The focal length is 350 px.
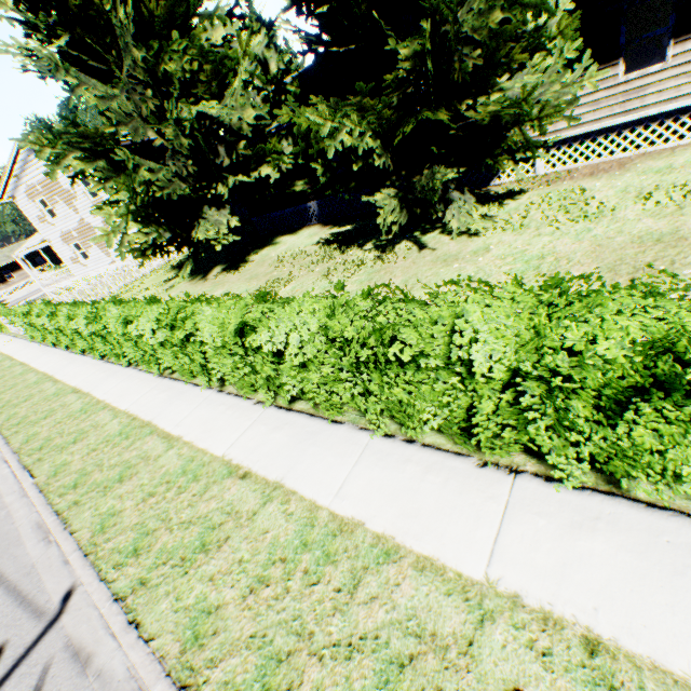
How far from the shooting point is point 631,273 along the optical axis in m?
5.72

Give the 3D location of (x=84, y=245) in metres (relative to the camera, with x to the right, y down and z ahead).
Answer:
(-20.84, -7.98, 27.61)

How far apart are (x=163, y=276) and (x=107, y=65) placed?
1053 cm

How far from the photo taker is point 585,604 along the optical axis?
8.48 ft

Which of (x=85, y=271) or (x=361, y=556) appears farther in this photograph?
(x=85, y=271)

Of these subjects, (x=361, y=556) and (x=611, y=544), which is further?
(x=361, y=556)

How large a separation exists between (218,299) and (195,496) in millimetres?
3830

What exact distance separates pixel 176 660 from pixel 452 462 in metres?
3.32

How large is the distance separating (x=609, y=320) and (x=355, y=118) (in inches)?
286

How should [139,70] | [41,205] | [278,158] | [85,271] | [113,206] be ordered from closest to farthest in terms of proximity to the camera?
[139,70], [278,158], [113,206], [41,205], [85,271]

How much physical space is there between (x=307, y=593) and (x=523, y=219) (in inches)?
369

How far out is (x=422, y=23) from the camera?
627 cm

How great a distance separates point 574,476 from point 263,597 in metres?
3.20

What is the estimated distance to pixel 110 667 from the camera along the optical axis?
3514 millimetres

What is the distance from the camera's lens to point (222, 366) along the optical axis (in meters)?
6.53

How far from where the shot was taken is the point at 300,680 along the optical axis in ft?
9.18

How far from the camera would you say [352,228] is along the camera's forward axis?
14617mm

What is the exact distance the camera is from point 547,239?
25.3 ft

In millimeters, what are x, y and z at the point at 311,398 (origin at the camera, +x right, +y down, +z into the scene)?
(-588, 924, 5973)

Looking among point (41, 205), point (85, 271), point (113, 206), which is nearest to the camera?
point (113, 206)

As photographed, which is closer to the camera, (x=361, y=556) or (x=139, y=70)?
(x=361, y=556)

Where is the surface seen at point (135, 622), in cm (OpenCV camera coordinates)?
(-224, 296, 369)

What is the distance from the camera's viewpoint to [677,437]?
8.29 ft
